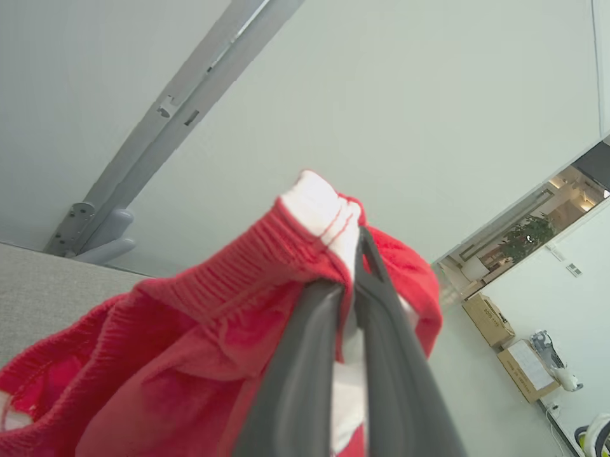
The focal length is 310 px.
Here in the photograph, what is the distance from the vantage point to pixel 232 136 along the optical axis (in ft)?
1.765

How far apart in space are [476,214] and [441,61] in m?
0.495

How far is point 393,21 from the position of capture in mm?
460

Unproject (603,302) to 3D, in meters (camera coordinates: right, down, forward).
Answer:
(2.609, 0.658, 2.388)

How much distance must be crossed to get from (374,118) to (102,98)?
43.3cm

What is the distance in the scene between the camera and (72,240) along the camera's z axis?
0.582m

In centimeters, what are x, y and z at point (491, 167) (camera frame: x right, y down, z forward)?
(47.6, -15.7, 73.9)

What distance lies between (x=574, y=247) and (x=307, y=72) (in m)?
3.464

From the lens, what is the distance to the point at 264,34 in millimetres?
429

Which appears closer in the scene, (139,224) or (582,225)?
(139,224)

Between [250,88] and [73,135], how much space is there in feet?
0.863

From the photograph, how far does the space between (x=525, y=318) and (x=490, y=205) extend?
108.29 inches

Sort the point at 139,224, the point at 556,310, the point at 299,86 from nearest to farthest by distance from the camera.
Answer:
the point at 299,86, the point at 139,224, the point at 556,310

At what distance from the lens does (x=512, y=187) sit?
81.2cm

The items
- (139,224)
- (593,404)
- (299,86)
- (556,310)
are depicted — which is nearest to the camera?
(299,86)

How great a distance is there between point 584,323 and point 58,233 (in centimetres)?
354.7

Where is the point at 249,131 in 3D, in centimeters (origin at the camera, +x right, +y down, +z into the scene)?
(-9.4, -16.7, 53.9)

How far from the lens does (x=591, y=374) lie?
2.285m

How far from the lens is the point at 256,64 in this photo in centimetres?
46.2

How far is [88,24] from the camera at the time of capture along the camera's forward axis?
0.374 m

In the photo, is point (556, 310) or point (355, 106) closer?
point (355, 106)

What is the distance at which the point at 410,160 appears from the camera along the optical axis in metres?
0.663

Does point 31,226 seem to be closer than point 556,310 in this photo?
Yes
